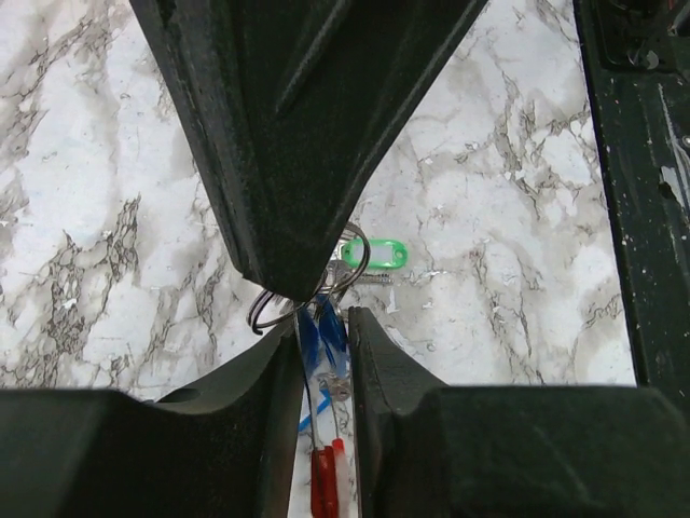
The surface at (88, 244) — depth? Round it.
The depth is 31 centimetres.
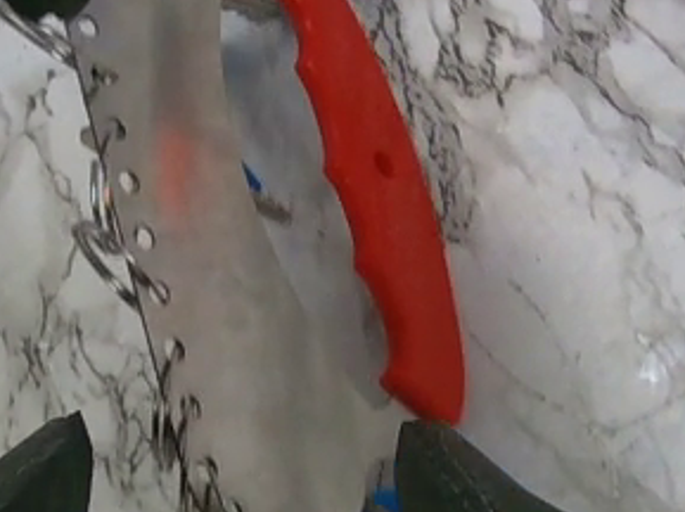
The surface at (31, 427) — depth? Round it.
The depth is 24 centimetres.
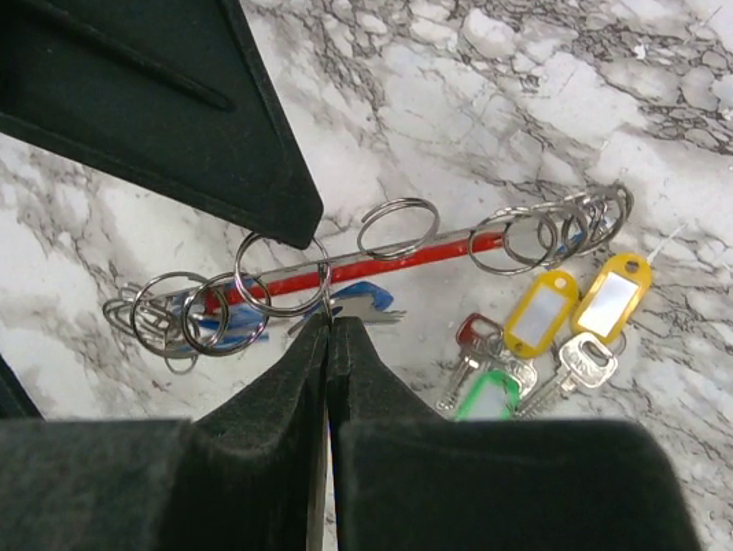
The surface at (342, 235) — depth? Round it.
The depth is 32 centimetres.
